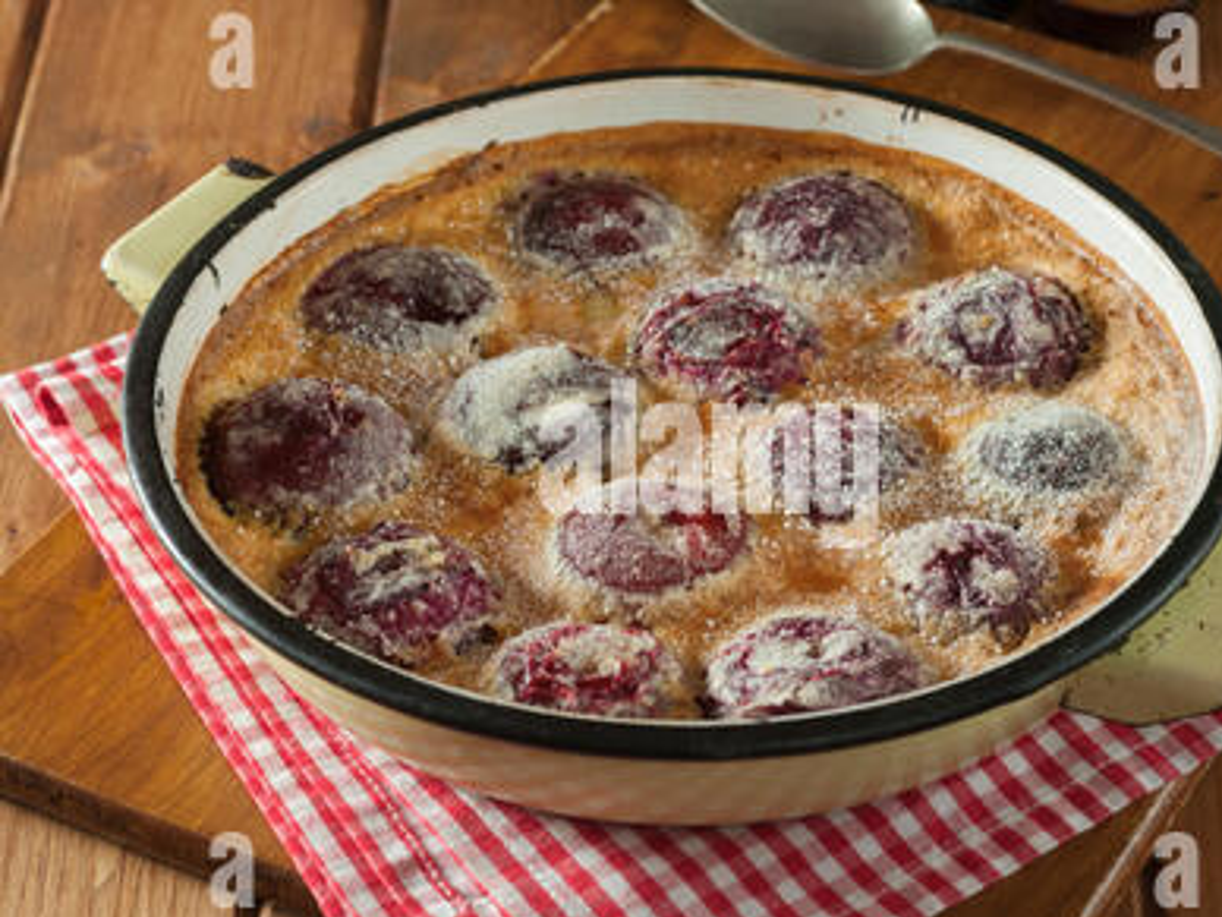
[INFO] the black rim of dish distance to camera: 57.7 cm.
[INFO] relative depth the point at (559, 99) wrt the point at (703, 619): 10.8 cm.
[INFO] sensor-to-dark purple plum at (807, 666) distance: 62.2 cm.
